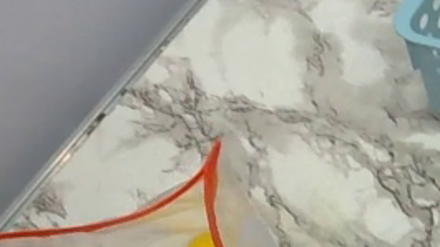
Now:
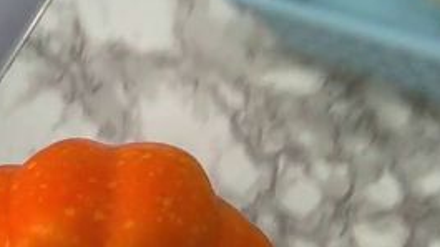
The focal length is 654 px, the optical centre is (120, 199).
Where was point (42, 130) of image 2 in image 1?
[151, 172]
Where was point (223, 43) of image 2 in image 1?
[360, 106]
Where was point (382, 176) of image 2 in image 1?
out of view
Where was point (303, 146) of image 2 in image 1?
out of view
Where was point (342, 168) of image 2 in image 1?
out of view
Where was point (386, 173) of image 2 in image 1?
out of view
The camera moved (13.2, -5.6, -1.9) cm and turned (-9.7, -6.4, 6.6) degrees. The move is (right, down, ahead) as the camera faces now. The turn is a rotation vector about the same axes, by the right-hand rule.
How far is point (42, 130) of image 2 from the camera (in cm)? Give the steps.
Match in image 1: (151, 172)
Lens distortion: small
Without the rotation = (151, 172) rotated by (9.7, 6.4, -6.6) degrees = (216, 51)
Parallax in x = 216 − 42 = 174 px
Pixels from centre = 216 − 120 = 96 px
Depth = (focal length × move right − pixels from centre × move ahead) ÷ parallax = (654 × 13.2 − 96 × (-1.9)) ÷ 174 = (8632.8 − (-182.4)) ÷ 174 = 8815.2 ÷ 174 = 50.7 cm
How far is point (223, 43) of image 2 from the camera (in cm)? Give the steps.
Match in image 1: (360, 106)
Lens distortion: small
Without the rotation = (360, 106) rotated by (9.7, 6.4, -6.6) degrees = (439, -53)
Parallax in x = 439 − 223 = 216 px
Pixels from centre = 439 − 120 = 319 px
Depth = (focal length × move right − pixels from centre × move ahead) ÷ parallax = (654 × 13.2 − 319 × (-1.9)) ÷ 216 = (8632.8 − (-606.1)) ÷ 216 = 9238.9 ÷ 216 = 42.8 cm
